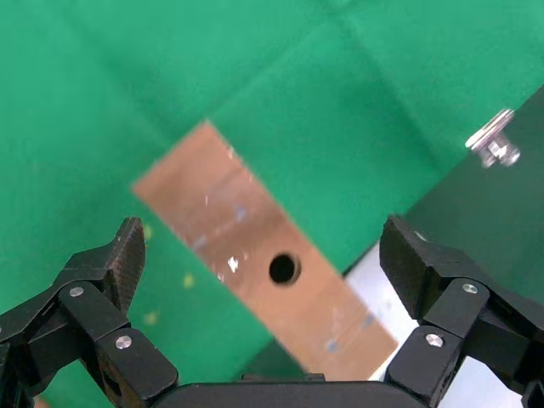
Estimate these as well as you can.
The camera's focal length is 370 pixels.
<question>please estimate depth for the surface at column 206, row 93
(Unit: centimetres) Reply in plain English.</question>
<answer>I'd say 42.9 cm.</answer>
<question>Work out how far the surface at column 122, row 167 is from the camera's viewpoint. (Unit: centimetres) Reply in plain English.</question>
<answer>I'd say 40.5 cm.</answer>
<question>I'm trying to figure out how much farther back the surface at column 257, row 339 is than the surface at column 149, row 145. Any idea? (Unit: centimetres) Reply in plain English.</question>
<answer>The surface at column 257, row 339 sits 8.0 cm further back.</answer>
<question>Let me know whether the surface at column 421, row 76 is farther from the camera than 100 cm. (Y/N)</question>
<answer>N</answer>
